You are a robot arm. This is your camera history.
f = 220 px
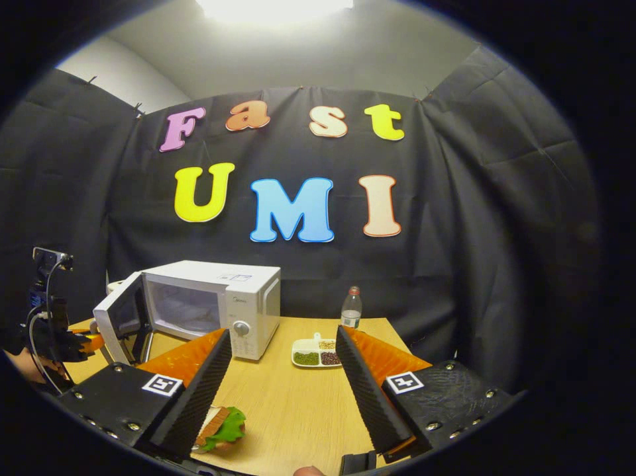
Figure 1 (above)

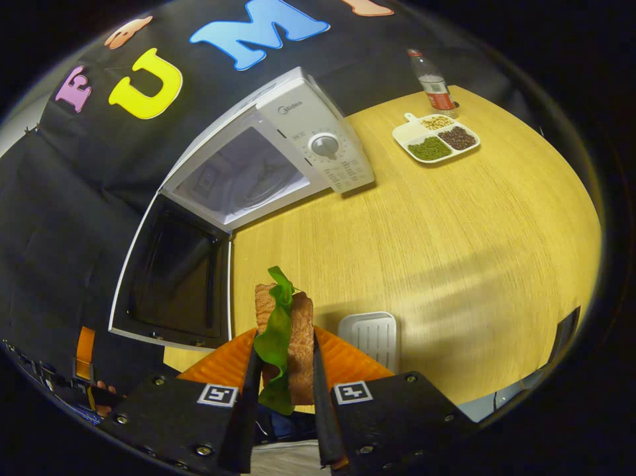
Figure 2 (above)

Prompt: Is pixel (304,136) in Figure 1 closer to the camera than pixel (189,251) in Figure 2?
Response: No

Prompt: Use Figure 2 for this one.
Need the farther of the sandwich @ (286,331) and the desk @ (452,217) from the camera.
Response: The desk

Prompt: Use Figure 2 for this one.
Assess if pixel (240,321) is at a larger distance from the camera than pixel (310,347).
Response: Yes

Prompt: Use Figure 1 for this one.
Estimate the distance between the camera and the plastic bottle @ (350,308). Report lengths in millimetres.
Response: 589 mm

